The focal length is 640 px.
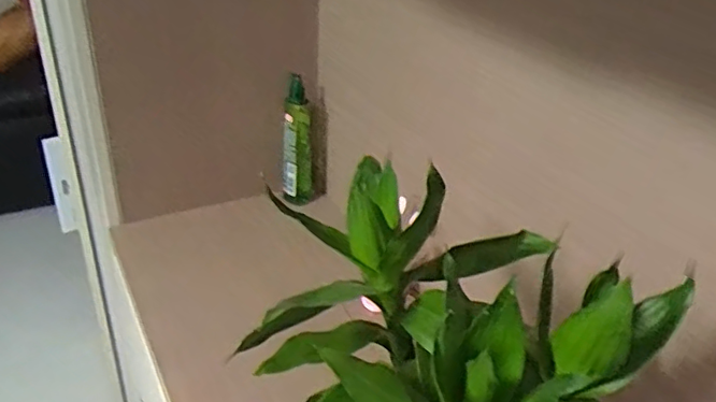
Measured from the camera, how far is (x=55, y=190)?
1.49m

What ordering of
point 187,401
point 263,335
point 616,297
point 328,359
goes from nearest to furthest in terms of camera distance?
point 616,297 < point 328,359 < point 263,335 < point 187,401

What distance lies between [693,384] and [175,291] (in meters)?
0.71

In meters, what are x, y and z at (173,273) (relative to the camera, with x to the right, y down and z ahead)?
(-0.273, 0.107, 0.946)

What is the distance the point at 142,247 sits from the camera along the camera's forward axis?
902 mm

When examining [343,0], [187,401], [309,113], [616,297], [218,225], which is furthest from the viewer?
[218,225]

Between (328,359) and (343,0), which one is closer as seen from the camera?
(328,359)

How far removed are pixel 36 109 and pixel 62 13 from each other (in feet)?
3.85

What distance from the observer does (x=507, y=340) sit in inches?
14.06

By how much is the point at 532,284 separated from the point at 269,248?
49.6 cm

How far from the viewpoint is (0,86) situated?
1.40 meters

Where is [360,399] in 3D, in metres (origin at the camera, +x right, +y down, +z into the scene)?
(0.002, 0.120, 0.387)

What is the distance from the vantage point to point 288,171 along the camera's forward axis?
0.92 meters

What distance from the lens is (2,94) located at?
1.45m

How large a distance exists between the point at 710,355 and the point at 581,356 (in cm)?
16.5

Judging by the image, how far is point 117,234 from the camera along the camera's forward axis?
854 mm

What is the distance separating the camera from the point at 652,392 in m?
0.49

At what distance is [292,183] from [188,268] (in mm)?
204

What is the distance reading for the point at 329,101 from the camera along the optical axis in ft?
2.96

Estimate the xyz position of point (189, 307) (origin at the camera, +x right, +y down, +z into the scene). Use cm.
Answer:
(-25.9, 16.5, 98.5)

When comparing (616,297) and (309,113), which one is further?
(309,113)

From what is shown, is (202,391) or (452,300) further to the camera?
(202,391)
